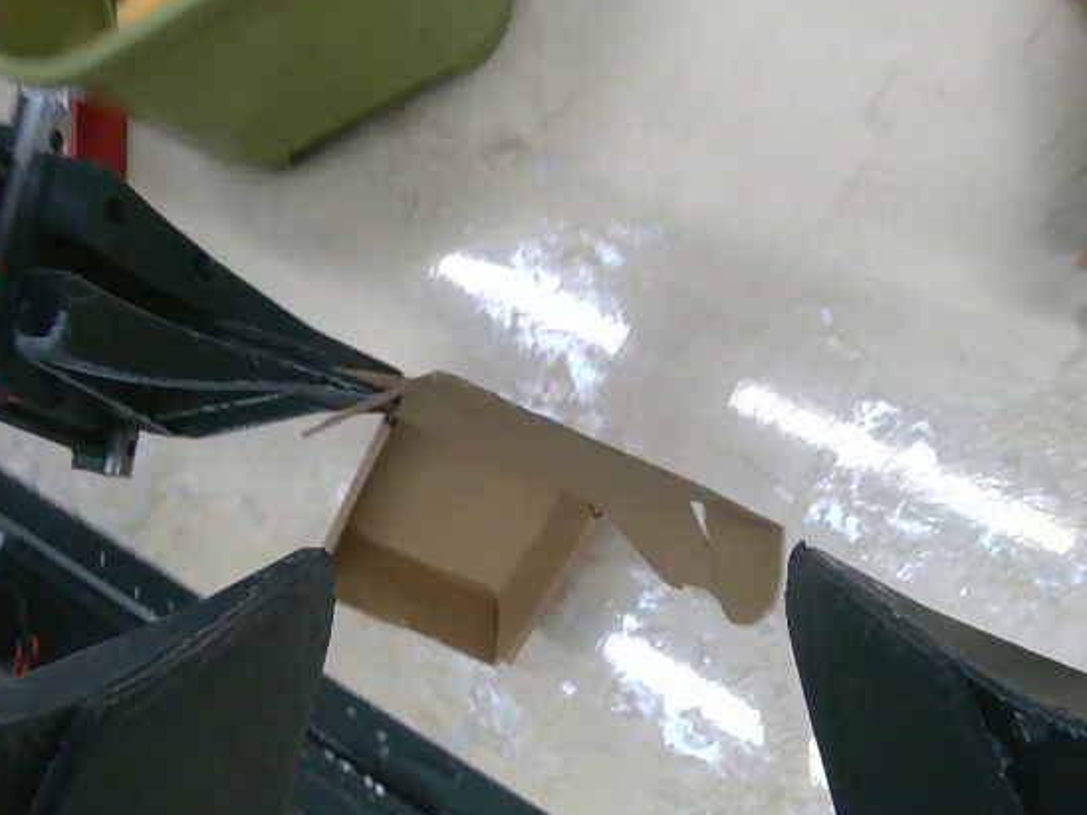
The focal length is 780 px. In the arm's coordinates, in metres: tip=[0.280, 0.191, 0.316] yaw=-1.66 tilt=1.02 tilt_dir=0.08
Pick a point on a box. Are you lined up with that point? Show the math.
Box: at (475, 504)
Where the gripper would land if lowered vertically: (702, 562)
Gap right in the image ≈ -0.125 m
Gap up in the image ≈ 0.033 m
Image right, in the arm's axes = (cos(yaw), sin(yaw)) = (cos(-1.66), sin(-1.66)) = (-0.089, -0.996)
Image up, in the arm's axes = (-sin(yaw), cos(yaw)) = (0.996, -0.089)
Move = gap right × image right + gap up × image up = -0.125 × (-0.089, -0.996) + 0.033 × (0.996, -0.089) = (0.044, 0.122) m
New position = tip + move = (0.280, 0.191) + (0.044, 0.122) = (0.324, 0.313) m
Distance to move = √(0.044² + 0.122²) = 0.130 m
Lined up (within 0.02 m)? 0.130 ≥ 0.02, so no
